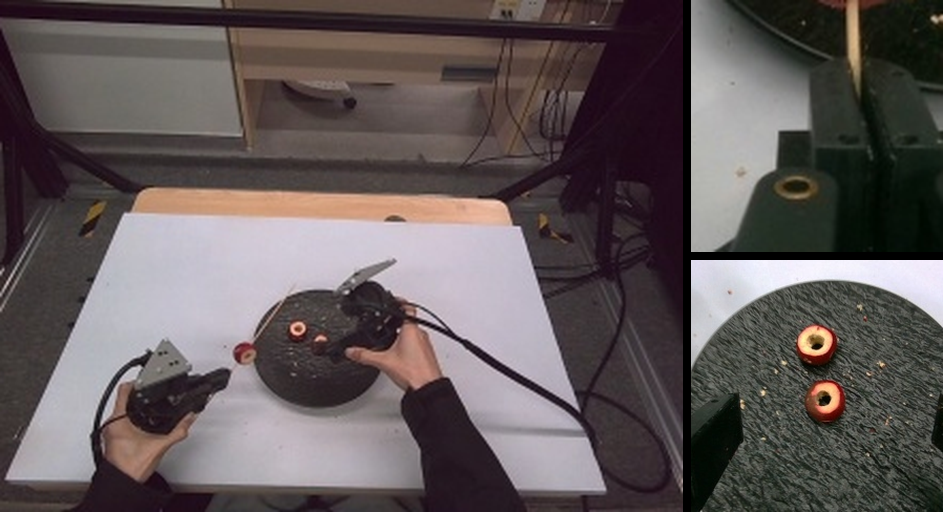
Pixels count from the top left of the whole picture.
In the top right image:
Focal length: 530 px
I'd like the distance from the camera to the surface at (x=890, y=78). Give it in cm.
=> The depth is 9.7 cm.
Tell me the distance between the camera and the surface at (x=801, y=42). Give it in cm.
=> Around 17.2 cm.
Is the surface at (x=791, y=170) nearer the camera than the surface at (x=769, y=151), or is it the reverse?
=> Going with the surface at (x=791, y=170).
What's the camera depth reading for the surface at (x=939, y=149), in cm?
=> 7.7 cm or so.
Guess how far the surface at (x=869, y=158) is from the lens. Give it in cm.
=> About 7.9 cm from the camera.
